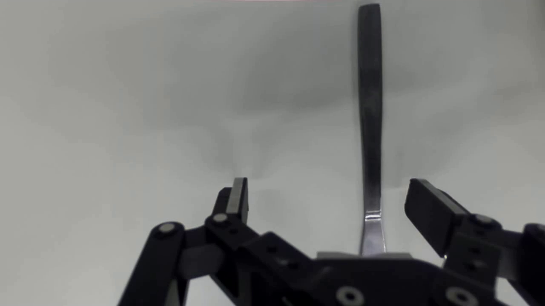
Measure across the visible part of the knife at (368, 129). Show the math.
Real span ≈ 1.2 cm
Opposite edges: (360, 130), (381, 129)
Span in the image = √((381 − 360)² + (130 − 129)²) = 21 px
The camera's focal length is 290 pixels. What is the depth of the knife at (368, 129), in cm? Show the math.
Depth = focal length × real span / span in the image = 290 × 1.2 / 21 = 16.6 cm
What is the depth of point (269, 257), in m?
0.087
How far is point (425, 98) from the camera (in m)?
0.156
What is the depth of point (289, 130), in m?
0.162
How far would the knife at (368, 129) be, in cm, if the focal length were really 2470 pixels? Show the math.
Depth = focal length × real span / span in the image = 2470 × 1.2 / 21 = 141.1 cm
